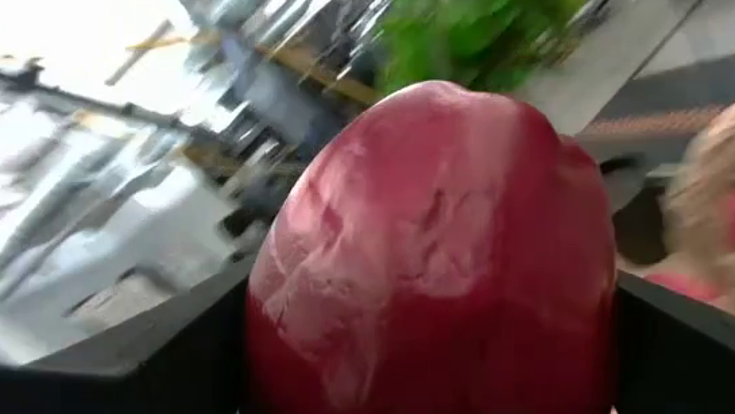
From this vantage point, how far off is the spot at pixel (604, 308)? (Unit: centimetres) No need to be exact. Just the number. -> 7
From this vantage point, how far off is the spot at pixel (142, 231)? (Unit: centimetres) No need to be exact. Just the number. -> 452
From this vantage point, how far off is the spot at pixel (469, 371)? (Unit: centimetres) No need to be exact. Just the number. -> 6
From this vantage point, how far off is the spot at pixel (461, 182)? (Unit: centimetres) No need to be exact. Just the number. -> 7
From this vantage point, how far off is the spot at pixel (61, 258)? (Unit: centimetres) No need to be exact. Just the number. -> 433
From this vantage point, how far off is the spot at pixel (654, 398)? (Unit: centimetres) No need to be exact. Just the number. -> 8
